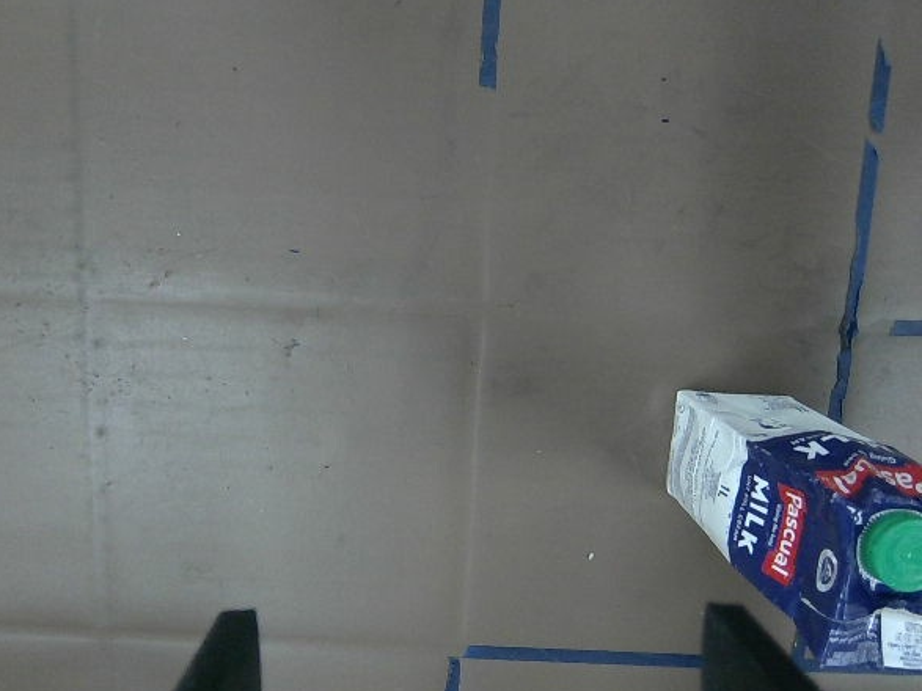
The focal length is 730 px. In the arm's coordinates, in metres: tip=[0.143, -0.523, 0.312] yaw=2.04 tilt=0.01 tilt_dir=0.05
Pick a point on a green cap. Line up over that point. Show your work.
Green cap: pixel (892, 537)
Going straight down, the gripper lands at: (447, 399)
Error right in the image ≈ 0.170 m
Error up in the image ≈ -0.029 m
Image right, in the arm's axes = (cos(yaw), sin(yaw)) = (cos(2.04), sin(2.04)) = (-0.452, 0.892)
Image up, in the arm's axes = (-sin(yaw), cos(yaw)) = (-0.892, -0.452)
Move = error right · image right + error up · image up = 0.170 · (-0.452, 0.892) + (-0.029) · (-0.892, -0.452) = (-0.051, 0.165) m
New position = tip + move = (0.143, -0.523) + (-0.051, 0.165) = (0.092, -0.358) m
Length of the move = √((-0.051)² + 0.165²) = 0.173 m
Lined up before the move (within 0.02 m)? 0.173 ≥ 0.02, so no
